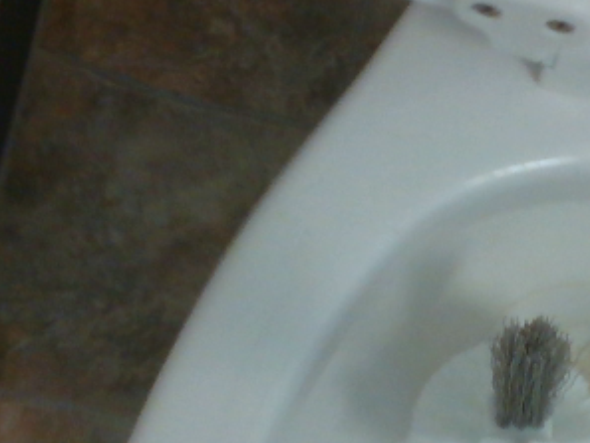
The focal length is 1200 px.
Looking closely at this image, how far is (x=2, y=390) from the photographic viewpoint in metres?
0.700

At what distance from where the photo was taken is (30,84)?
712 millimetres

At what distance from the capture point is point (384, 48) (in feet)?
1.174

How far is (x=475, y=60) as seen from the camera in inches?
13.88

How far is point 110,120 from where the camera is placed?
723 mm

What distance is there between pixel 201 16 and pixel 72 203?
0.439 ft

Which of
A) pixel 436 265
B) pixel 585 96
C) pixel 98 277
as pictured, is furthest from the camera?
pixel 98 277

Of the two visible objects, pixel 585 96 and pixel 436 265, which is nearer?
pixel 585 96

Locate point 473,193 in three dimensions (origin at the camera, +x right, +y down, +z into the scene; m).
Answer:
(0.052, -0.008, 0.350)

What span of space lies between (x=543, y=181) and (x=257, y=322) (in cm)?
9.4

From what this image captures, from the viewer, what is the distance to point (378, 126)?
351 mm

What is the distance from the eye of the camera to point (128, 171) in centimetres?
71.9

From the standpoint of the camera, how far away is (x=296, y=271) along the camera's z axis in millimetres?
345

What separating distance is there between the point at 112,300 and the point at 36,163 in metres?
0.090

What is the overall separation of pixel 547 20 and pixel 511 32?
1.3 centimetres

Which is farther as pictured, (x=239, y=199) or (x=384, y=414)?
(x=239, y=199)

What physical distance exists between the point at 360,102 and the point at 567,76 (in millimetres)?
60

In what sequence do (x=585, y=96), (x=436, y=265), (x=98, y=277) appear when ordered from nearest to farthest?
(x=585, y=96) < (x=436, y=265) < (x=98, y=277)

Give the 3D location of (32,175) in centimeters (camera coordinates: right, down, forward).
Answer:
(-15.0, -2.6, 71.7)

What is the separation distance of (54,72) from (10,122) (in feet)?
0.150

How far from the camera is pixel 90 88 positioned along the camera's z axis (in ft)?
2.376

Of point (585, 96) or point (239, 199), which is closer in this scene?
point (585, 96)

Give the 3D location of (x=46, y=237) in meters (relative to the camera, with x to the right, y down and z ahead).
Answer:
(-0.142, 0.010, 0.713)
